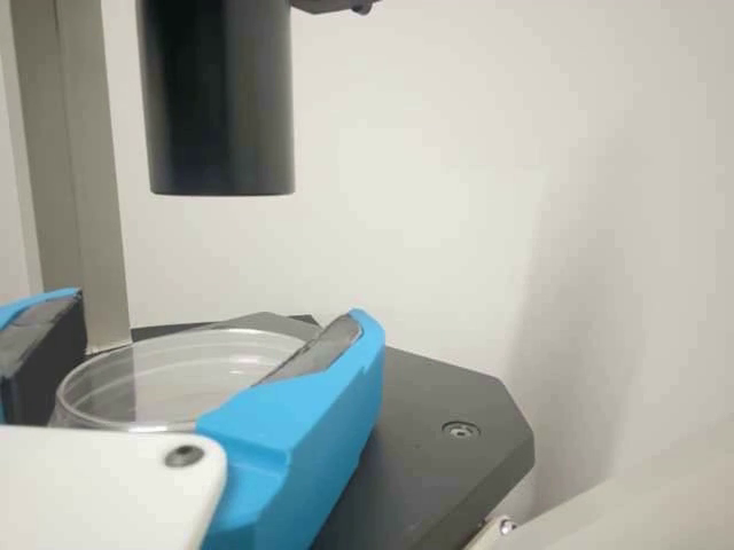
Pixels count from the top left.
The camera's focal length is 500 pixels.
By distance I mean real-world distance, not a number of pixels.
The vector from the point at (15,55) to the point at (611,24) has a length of 16.9 inches.
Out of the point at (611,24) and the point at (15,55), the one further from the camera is the point at (611,24).
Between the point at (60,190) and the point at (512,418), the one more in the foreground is the point at (512,418).
